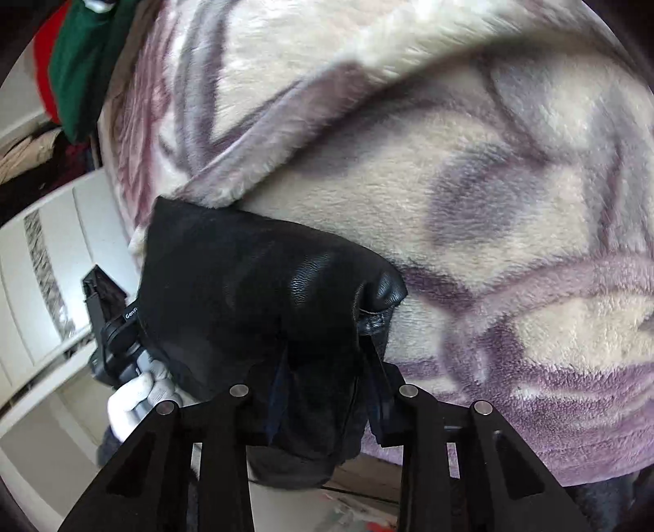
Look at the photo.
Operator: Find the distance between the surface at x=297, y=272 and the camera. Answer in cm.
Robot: Around 11.1 centimeters
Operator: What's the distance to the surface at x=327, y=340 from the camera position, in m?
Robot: Around 0.107 meters
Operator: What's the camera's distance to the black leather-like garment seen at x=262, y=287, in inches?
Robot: Around 4.6 inches
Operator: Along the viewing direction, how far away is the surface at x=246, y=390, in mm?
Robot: Around 72 millimeters
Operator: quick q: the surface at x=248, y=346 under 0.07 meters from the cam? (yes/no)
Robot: No
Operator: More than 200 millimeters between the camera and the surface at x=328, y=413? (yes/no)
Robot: No
